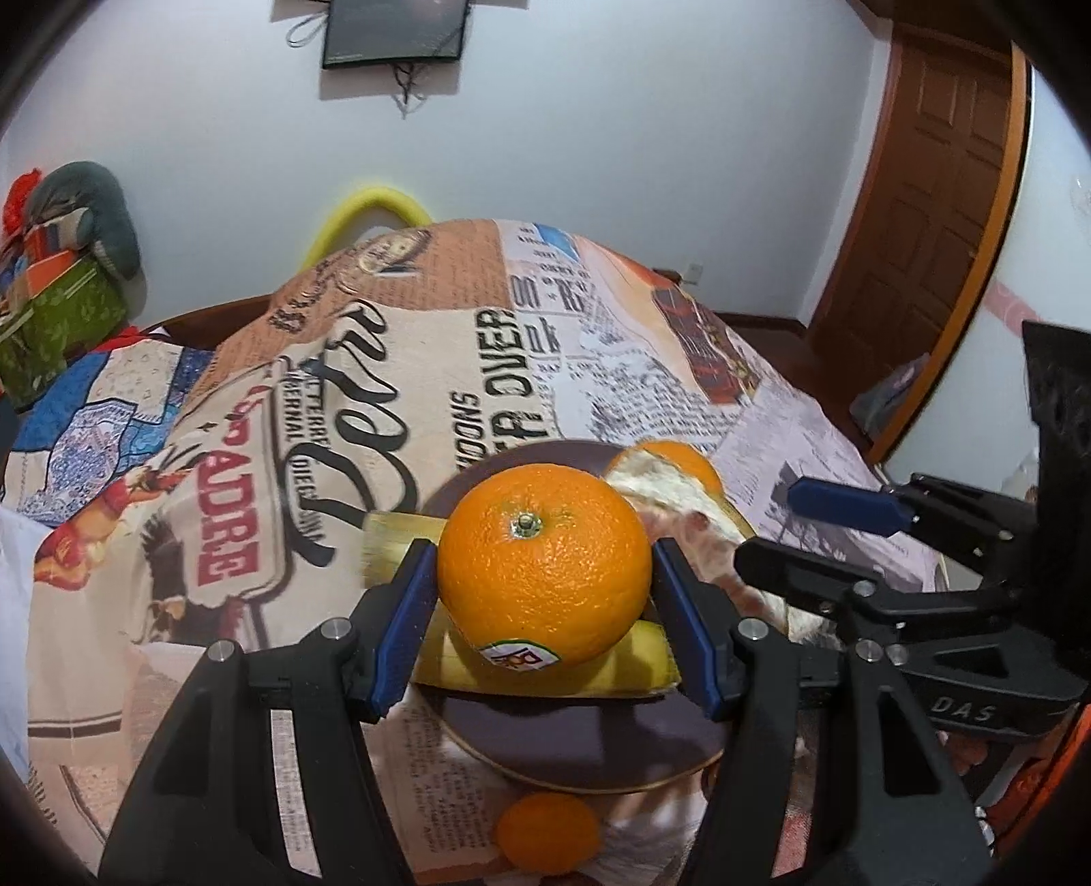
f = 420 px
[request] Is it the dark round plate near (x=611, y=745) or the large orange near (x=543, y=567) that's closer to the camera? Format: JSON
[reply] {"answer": "large orange"}
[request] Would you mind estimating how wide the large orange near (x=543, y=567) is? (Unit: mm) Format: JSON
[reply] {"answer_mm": 57}
